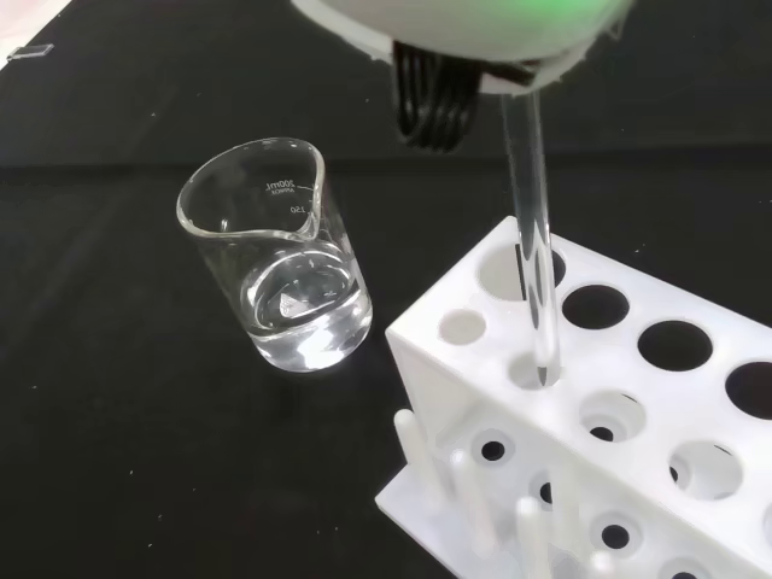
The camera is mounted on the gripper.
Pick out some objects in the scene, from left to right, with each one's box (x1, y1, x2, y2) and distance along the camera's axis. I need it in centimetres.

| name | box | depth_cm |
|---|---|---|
| clear glass beaker | [177, 138, 372, 372] | 37.0 |
| white plastic test tube rack | [376, 218, 772, 579] | 20.5 |

